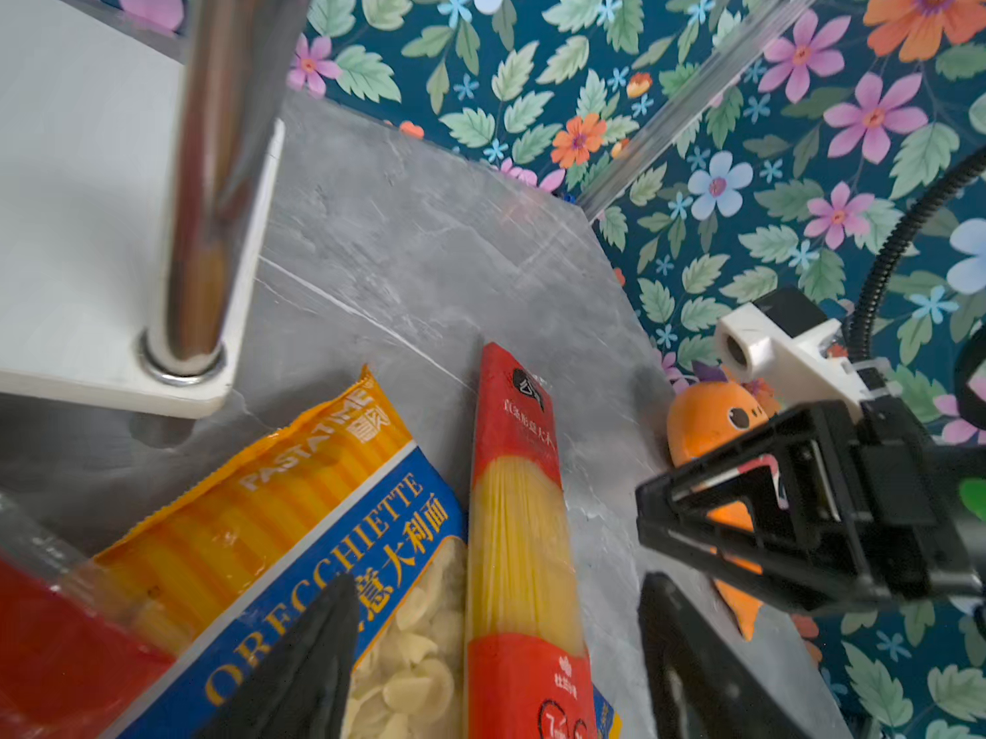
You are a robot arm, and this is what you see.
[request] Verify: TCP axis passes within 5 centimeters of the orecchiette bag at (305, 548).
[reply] no
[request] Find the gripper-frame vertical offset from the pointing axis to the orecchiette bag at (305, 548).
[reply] down: 6.9 centimeters
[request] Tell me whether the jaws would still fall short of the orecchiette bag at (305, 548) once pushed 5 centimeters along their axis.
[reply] yes
